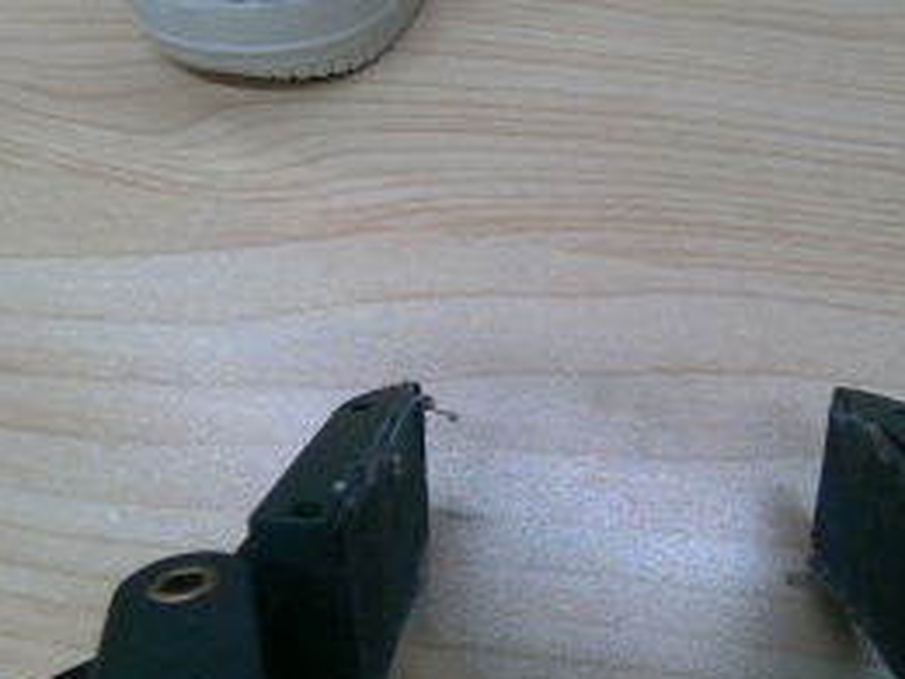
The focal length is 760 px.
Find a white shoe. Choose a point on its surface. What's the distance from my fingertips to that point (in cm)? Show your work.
Where the fingertips would meet: at (622, 461), depth ≈ 11.2 cm
White shoe: at (273, 40), depth ≈ 14.8 cm
Forward = object depth − fingertip depth = 14.8 − 11.2 = 3.6 cm
Right of the fingertips ≈ -6.6 cm
Down from the fingertips ≈ -8.1 cm
Total distance = √(forward² + right² + down²) = √(3.6² + (-6.6)² + (-8.1)²) = 11.1 cm
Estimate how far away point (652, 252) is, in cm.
13.4
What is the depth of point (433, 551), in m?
0.107
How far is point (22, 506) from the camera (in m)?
0.110
